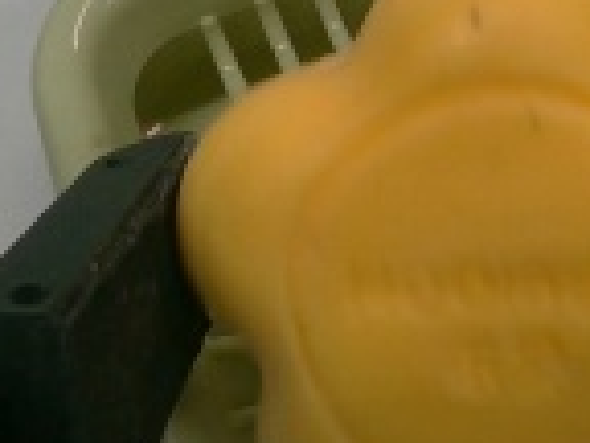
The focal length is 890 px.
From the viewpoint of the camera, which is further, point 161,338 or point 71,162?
point 71,162

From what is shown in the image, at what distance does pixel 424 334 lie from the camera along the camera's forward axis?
0.217 ft

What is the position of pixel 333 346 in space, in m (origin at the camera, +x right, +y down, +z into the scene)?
(0.003, 0.009, 0.068)

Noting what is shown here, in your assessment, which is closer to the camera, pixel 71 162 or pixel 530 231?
pixel 530 231

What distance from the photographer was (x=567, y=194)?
6.3cm

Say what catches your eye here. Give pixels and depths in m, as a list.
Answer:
- yellow flower-shaped soap [514, 264]: 0.064 m

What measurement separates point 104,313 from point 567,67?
1.60 inches

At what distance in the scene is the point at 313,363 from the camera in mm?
68

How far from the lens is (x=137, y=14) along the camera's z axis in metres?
0.128

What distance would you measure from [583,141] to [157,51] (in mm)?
85

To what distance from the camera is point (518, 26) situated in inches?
2.49

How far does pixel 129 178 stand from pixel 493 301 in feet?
0.124

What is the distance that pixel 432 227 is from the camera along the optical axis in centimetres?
6.6

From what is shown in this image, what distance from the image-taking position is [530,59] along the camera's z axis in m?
0.063

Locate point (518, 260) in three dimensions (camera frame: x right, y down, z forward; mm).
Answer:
(16, 3, 64)

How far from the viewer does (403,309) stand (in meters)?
0.066
